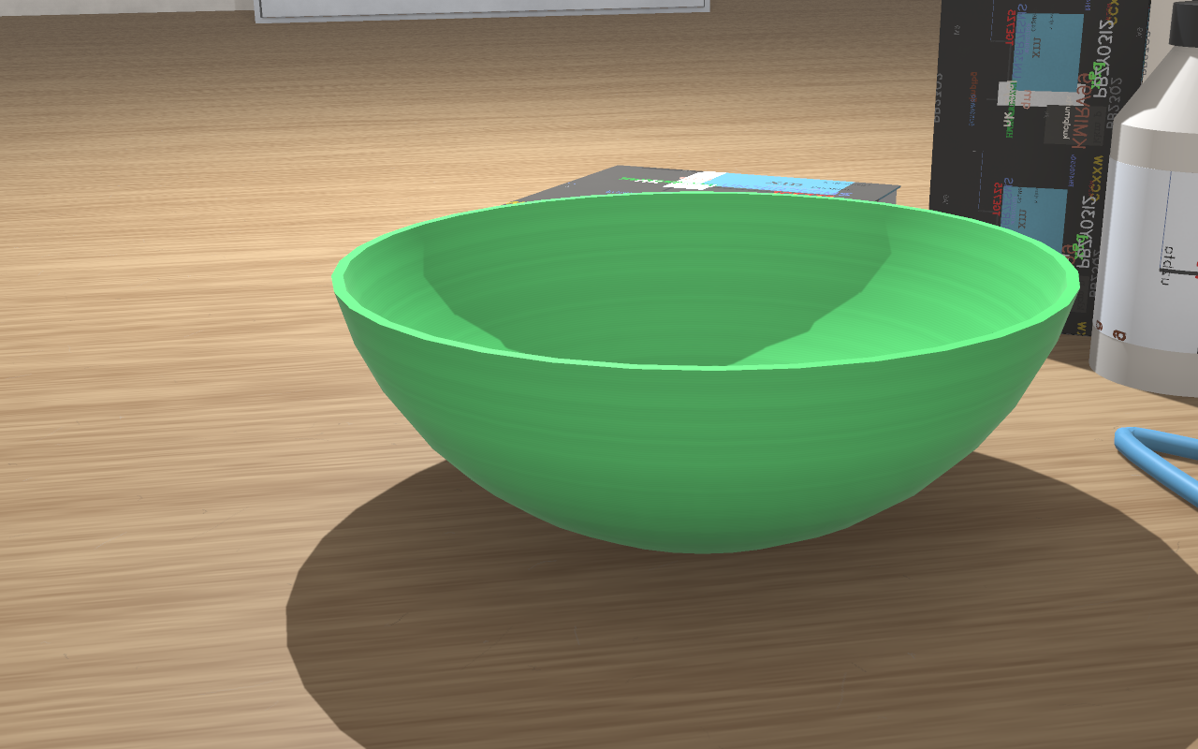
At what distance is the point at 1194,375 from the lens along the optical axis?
448mm

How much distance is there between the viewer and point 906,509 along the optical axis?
0.367 m

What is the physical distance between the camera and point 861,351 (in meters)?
0.422

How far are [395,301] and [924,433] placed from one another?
0.534 ft

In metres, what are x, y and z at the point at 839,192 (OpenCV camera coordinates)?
(0.118, -0.090, 0.671)

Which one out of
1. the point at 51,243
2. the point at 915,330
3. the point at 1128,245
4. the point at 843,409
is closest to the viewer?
the point at 843,409

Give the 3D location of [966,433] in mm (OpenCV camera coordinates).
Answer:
(83, 13, 309)

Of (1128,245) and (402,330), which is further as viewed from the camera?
(1128,245)

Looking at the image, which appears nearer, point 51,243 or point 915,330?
point 915,330

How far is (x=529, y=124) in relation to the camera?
3.583 ft

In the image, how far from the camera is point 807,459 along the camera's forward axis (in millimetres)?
289

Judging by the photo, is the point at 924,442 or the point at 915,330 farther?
the point at 915,330

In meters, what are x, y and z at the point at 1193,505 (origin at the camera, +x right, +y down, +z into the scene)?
(0.159, 0.035, 0.365)

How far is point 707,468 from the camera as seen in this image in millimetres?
288

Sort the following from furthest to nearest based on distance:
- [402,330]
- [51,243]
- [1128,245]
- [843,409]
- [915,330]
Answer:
[51,243] > [1128,245] > [915,330] > [402,330] > [843,409]

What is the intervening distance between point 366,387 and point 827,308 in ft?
0.525

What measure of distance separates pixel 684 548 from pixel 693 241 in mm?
152

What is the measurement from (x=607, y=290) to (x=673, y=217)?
0.033m

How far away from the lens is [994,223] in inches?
20.36

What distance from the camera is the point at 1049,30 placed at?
19.28 inches

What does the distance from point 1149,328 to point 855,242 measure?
105 mm

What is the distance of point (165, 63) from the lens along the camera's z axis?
1.656 meters

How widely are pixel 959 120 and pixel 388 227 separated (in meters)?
0.328
